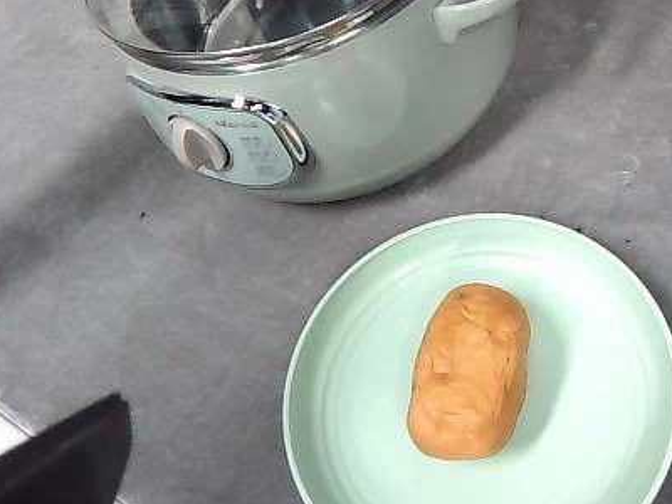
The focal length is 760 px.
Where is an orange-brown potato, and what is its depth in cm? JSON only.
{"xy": [471, 368], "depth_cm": 35.1}
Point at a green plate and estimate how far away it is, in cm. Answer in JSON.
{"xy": [363, 479], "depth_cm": 38.3}
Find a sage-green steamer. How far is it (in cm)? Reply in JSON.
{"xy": [363, 120], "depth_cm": 41.0}
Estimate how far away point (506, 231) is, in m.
0.424
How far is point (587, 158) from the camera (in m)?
0.463
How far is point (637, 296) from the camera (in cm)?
38.2
